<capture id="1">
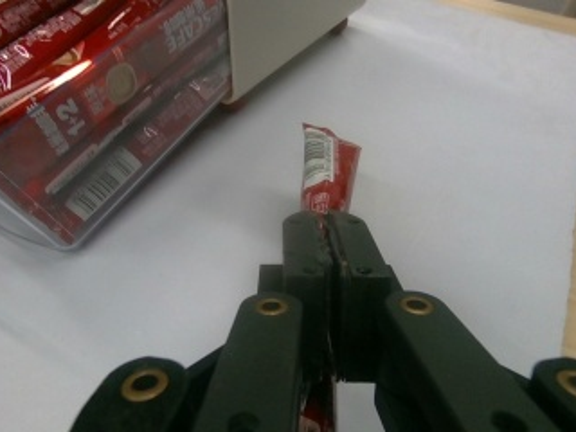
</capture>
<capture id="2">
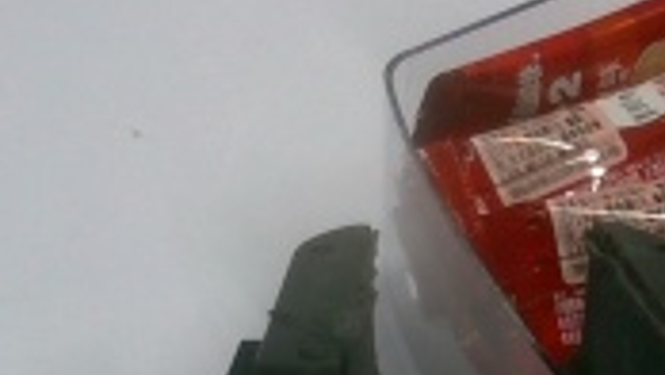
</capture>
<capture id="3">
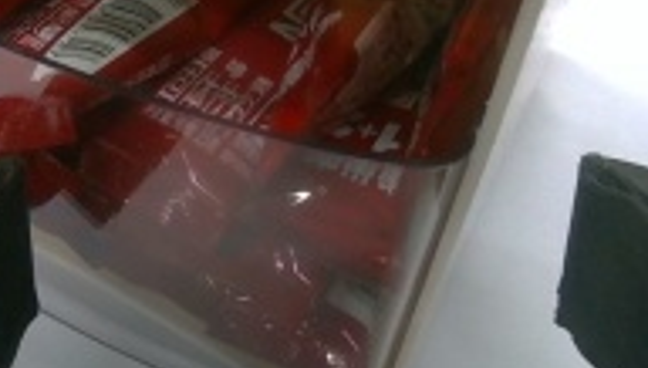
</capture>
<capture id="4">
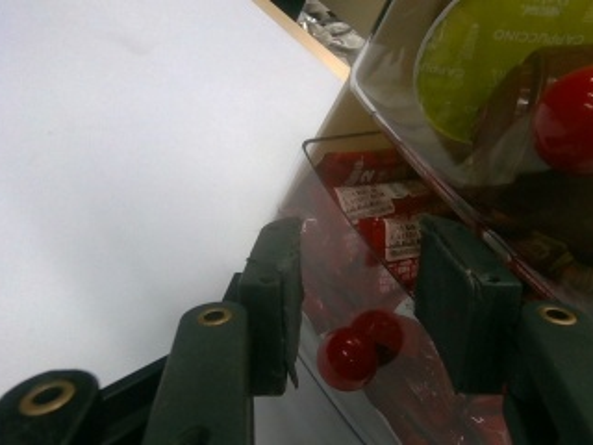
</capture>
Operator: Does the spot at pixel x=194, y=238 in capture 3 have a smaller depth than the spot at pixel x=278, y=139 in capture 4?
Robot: yes
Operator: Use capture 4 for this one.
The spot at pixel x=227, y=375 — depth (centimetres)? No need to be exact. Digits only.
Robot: 6
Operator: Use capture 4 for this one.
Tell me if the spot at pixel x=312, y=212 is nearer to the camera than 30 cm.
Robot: yes
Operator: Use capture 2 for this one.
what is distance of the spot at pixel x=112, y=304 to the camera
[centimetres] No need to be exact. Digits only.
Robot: 17
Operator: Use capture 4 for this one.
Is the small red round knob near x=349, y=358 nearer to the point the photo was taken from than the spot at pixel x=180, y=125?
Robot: yes
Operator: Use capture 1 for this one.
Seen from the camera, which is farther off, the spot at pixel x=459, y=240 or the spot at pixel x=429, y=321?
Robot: spot at pixel x=459, y=240
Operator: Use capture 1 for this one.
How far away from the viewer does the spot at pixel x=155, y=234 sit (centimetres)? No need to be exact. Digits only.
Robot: 17
